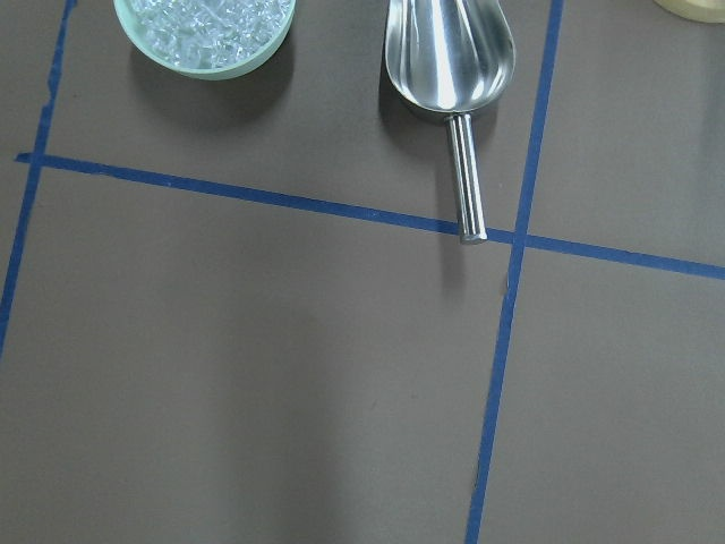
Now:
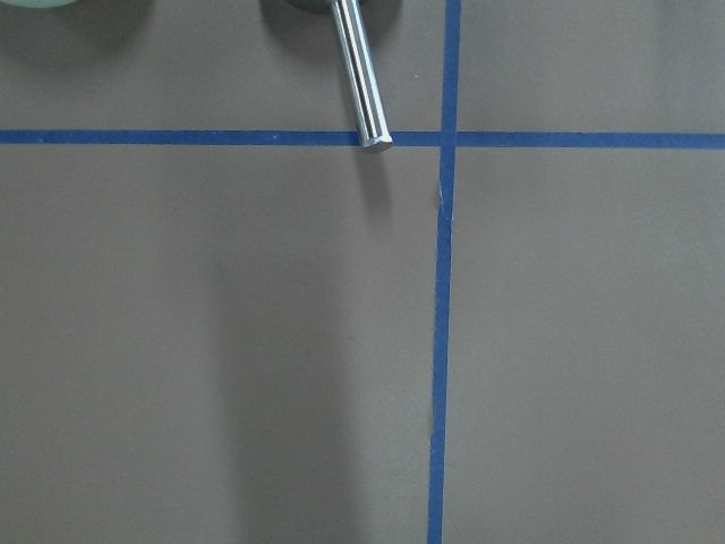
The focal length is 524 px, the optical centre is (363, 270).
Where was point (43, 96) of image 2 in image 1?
[178, 148]
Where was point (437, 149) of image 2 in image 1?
[510, 246]
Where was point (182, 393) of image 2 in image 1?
[255, 425]
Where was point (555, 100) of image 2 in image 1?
[610, 221]
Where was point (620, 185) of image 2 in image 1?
[655, 299]
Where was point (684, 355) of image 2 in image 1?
[694, 449]
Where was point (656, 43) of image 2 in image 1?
[694, 189]
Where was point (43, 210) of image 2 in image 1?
[159, 244]
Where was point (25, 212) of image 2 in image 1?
[141, 243]
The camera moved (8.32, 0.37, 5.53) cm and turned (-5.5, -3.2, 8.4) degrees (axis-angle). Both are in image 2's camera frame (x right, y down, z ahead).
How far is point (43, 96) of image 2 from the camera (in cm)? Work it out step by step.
Match in image 1: (178, 148)
Lens distortion: small
Corrected for the turn = (178, 148) rotated by (5.5, 3.2, -8.4) degrees = (187, 123)
Parallax in x = 187 - 43 = 144 px
Pixels from centre = 187 - 363 = -176 px
Depth = (focal length * move right - pixels from centre * move ahead) / parallax = (524 * 8.32 - (-176) * 5.53) / 144 = (4359.68 - (-973.28)) / 144 = 5332.96 / 144 = 37.0 cm
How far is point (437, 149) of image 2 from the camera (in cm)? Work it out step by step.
Match in image 1: (510, 246)
Lens distortion: small
Corrected for the turn = (510, 246) rotated by (5.5, 3.2, -8.4) degrees = (535, 170)
Parallax in x = 535 - 437 = 98 px
Pixels from centre = 535 - 363 = 172 px
Depth = (focal length * move right - pixels from centre * move ahead) / parallax = (524 * 8.32 - 172 * 5.53) / 98 = (4359.68 - 951.16) / 98 = 3408.52 / 98 = 34.8 cm
